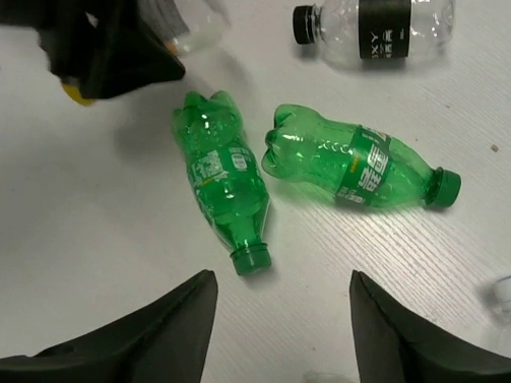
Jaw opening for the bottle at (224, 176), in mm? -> 54 mm.
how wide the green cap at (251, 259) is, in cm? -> 2.9 cm.
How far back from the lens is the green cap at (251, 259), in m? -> 0.314 m.
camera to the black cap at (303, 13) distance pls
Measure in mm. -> 348 mm.
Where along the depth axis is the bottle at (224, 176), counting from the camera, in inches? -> 12.3 in.
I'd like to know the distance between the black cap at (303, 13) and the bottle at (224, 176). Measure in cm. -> 16.5 cm.
